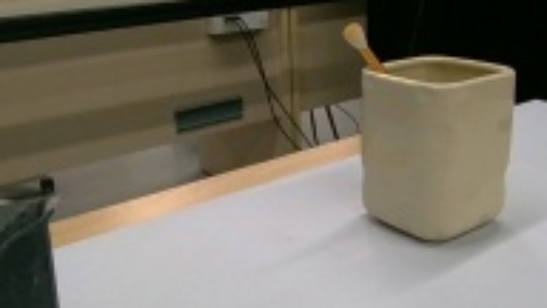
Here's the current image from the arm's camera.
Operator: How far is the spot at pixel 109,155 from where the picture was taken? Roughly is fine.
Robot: 61 inches.
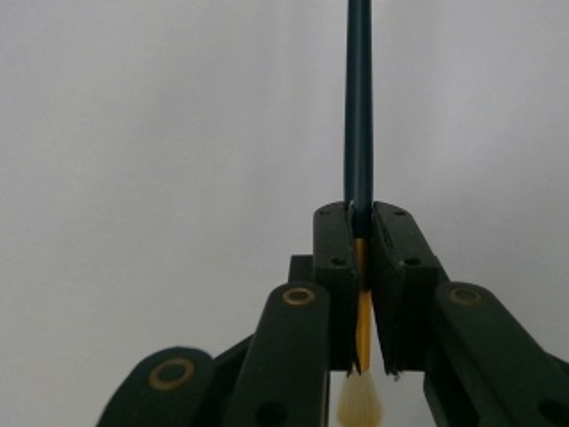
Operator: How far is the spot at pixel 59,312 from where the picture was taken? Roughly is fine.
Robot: 8 inches.
